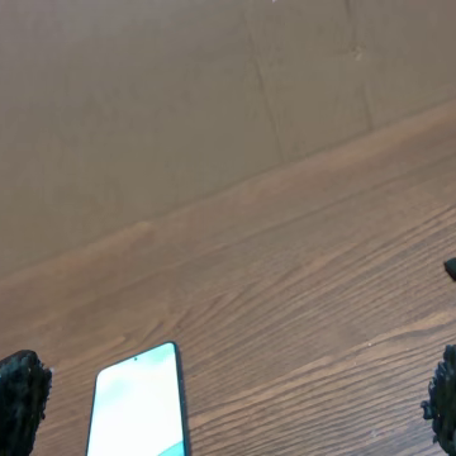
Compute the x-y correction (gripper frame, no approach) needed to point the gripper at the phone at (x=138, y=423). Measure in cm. Go 7.7cm to the left and 18.6cm down.
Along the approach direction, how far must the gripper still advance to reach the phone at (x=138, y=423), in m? Estimated 0.134m.
